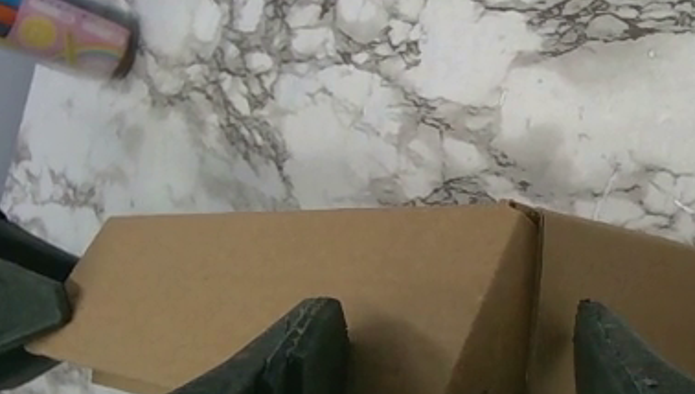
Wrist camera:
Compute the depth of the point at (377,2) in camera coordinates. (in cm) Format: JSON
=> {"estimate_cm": 34.1}
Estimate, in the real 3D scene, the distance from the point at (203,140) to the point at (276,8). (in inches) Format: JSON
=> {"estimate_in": 3.2}
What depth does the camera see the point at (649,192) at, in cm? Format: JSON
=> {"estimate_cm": 22.5}
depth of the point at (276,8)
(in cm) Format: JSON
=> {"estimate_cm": 40.3}
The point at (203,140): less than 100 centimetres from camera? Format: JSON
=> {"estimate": true}
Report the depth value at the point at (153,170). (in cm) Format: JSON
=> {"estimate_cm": 47.6}
